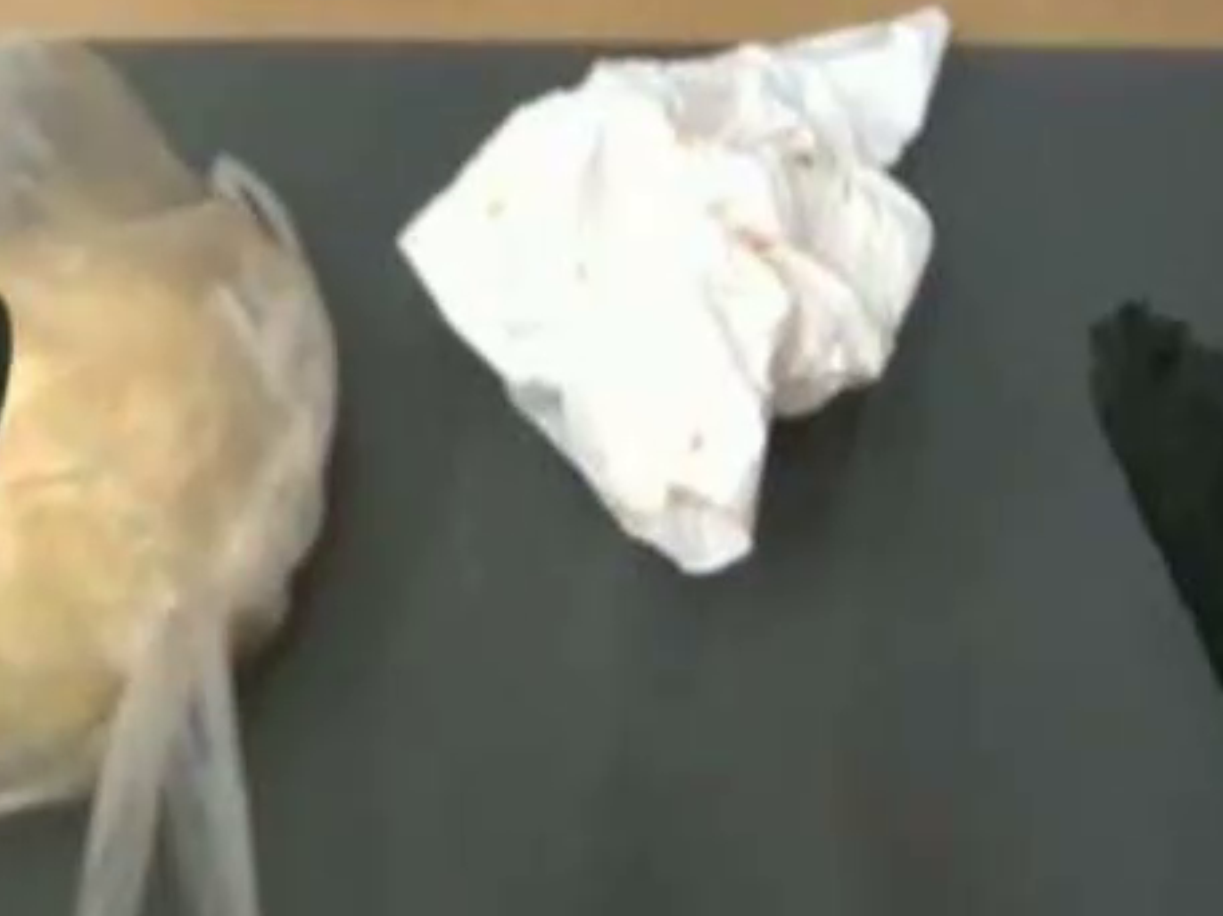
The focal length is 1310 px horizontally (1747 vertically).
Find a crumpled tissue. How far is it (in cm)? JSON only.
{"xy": [710, 277], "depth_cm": 21.2}
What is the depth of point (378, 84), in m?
0.303
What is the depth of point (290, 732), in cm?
21.3
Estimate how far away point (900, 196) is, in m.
0.235
